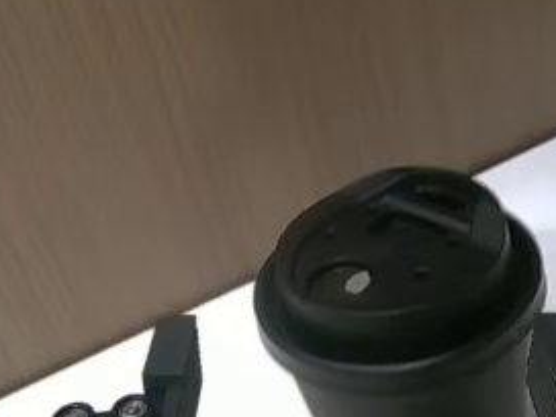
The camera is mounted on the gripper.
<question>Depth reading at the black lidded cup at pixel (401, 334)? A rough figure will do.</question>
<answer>Approximately 195mm.</answer>
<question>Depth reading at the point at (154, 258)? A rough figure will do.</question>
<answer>Approximately 405mm.</answer>
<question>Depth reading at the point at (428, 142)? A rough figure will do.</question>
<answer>Approximately 445mm.</answer>
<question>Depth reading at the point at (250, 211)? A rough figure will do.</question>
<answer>Approximately 416mm.</answer>
